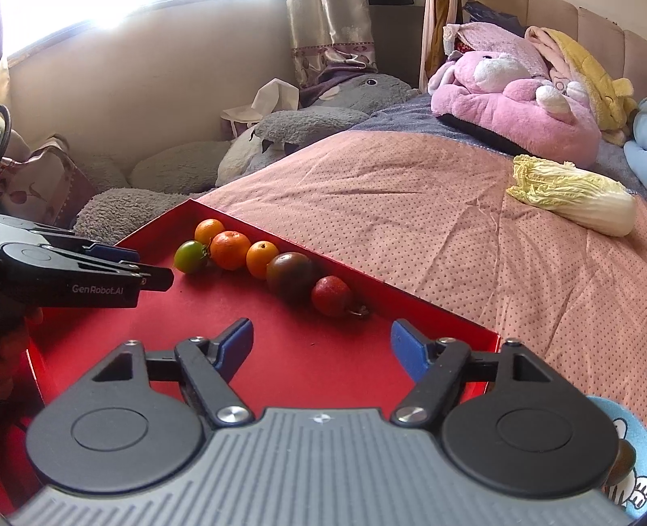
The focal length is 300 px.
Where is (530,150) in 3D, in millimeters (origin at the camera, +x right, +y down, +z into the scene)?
(340, -170, 390)

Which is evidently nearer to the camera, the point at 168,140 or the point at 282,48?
the point at 168,140

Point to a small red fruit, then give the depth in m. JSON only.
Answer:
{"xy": [332, 295], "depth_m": 0.219}

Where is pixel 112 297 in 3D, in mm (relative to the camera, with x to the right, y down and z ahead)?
(-114, 24, 134)

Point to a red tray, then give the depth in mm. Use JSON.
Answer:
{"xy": [227, 308], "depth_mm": 241}

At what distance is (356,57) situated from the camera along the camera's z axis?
3.869 ft

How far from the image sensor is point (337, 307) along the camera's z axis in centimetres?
22.0

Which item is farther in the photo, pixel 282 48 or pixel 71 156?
pixel 282 48

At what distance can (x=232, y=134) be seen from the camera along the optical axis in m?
1.20

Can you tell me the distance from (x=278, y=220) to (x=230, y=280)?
93 mm

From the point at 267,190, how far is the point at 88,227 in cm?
49.9

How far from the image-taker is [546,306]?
0.22 metres

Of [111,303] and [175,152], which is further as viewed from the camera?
[175,152]

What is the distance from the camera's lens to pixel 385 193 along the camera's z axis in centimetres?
35.8

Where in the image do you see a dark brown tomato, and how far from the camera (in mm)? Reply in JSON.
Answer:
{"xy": [289, 272], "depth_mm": 228}

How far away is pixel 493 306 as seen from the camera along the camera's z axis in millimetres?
232

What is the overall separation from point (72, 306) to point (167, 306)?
0.442 feet

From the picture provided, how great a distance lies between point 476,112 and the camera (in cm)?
45.0

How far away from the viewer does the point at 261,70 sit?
1210mm

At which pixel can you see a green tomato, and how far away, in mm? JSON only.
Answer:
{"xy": [189, 256], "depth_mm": 255}

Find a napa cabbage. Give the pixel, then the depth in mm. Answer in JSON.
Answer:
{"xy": [572, 198], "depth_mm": 290}

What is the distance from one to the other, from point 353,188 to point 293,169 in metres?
0.10
